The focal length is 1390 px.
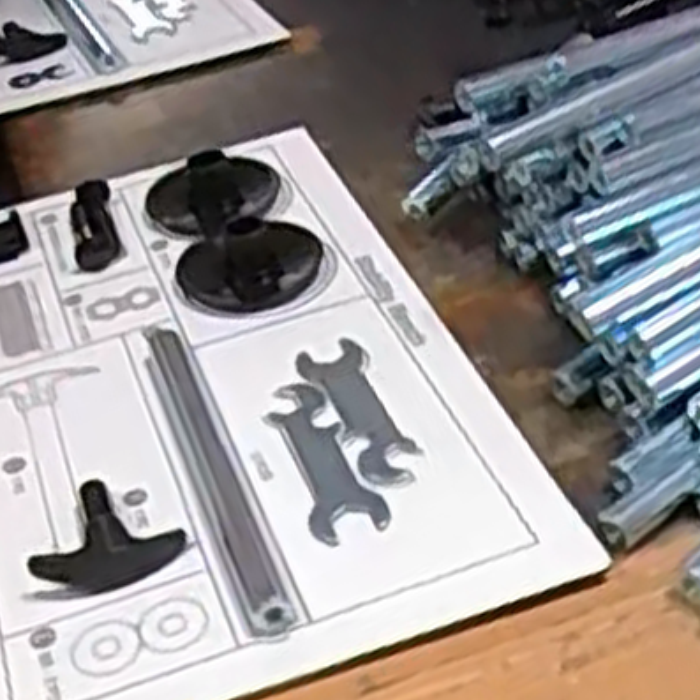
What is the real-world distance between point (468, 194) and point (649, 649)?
0.942 feet

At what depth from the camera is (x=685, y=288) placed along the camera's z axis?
22.07 inches

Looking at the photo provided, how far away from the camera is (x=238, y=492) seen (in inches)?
22.01

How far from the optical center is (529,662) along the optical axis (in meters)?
0.480

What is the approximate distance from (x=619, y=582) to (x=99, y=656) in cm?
18.6

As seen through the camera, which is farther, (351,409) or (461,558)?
(351,409)

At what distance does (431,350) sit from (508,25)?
1.190ft

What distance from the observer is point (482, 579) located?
0.507 metres

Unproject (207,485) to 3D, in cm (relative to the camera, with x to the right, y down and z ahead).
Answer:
(-5.7, 5.4, 56.2)

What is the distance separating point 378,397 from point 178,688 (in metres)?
0.164

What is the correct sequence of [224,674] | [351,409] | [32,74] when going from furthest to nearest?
[32,74], [351,409], [224,674]

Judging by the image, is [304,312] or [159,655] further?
[304,312]

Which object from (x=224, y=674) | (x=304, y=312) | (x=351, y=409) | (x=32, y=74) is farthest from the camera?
(x=32, y=74)

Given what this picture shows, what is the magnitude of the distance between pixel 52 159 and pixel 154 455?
32.5 cm

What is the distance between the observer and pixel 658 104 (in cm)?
61.2

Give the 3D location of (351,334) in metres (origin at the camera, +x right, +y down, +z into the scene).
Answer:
(0.001, -0.008, 0.635)

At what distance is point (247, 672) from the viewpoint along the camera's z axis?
0.487 meters

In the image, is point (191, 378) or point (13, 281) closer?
point (191, 378)

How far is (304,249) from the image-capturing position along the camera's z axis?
68.6cm

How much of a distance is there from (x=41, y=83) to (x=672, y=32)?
0.439 m

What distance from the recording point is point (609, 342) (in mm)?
555

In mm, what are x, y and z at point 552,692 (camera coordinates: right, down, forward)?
(67, 112, 470)

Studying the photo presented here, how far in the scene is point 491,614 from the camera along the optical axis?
49.6 centimetres
